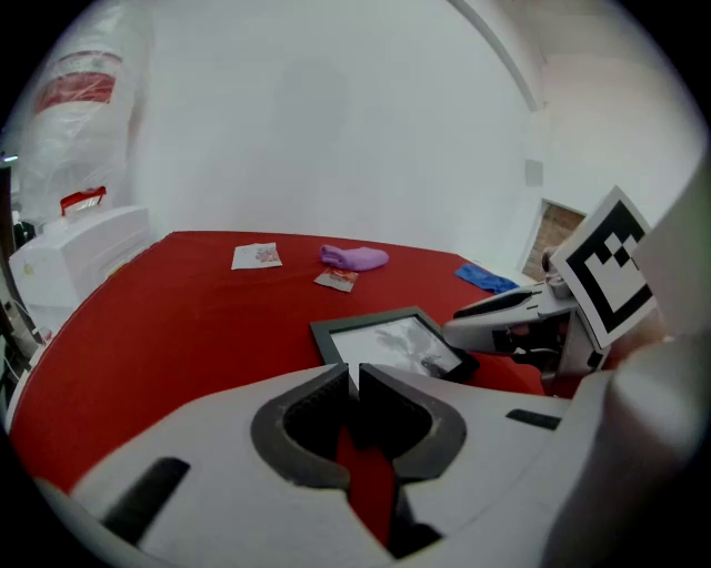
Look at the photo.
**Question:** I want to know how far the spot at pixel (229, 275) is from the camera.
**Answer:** 21.9 centimeters or so.

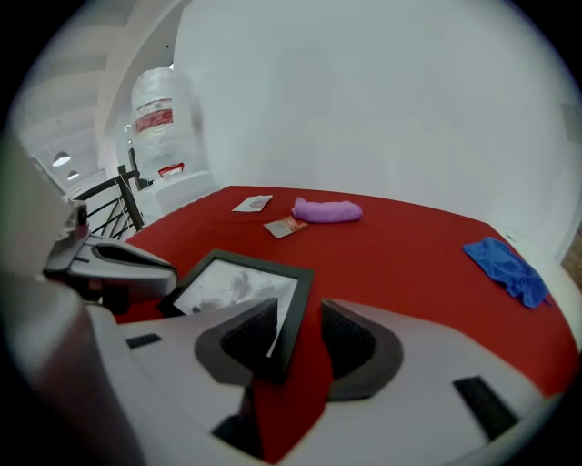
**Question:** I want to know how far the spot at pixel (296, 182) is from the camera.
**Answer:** 49.8 centimeters or so.

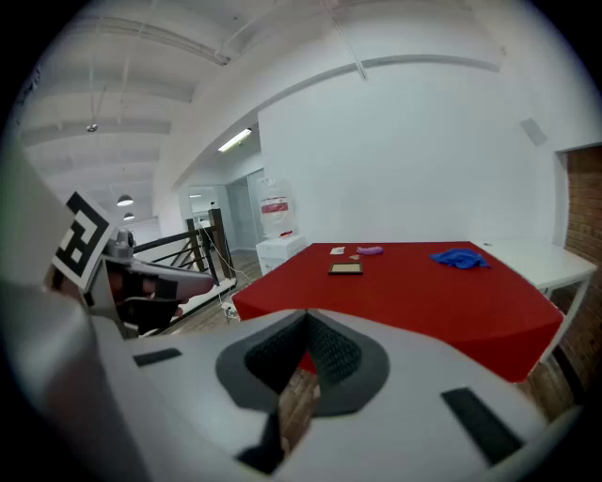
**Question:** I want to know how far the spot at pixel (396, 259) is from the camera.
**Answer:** 65.9 centimeters or so.

